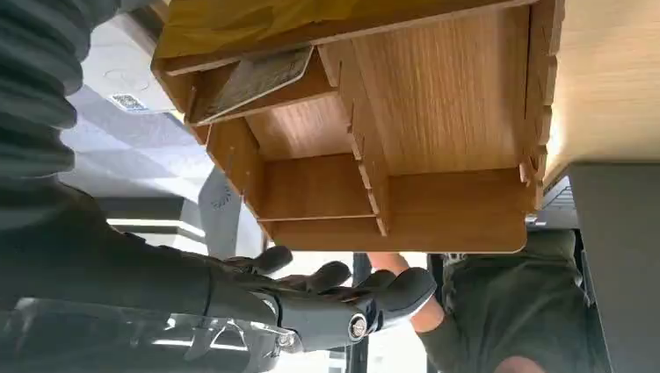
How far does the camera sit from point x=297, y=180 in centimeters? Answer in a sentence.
The estimated depth of point x=297, y=180 from the camera is 30.4 cm.
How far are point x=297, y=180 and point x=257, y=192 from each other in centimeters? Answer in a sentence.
The straight-line distance between point x=297, y=180 and point x=257, y=192 is 3.3 cm.
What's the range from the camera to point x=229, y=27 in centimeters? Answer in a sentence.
The depth of point x=229, y=27 is 20.8 cm.
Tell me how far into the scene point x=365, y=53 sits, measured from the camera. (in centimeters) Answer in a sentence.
The estimated depth of point x=365, y=53 from the camera is 23.3 cm.
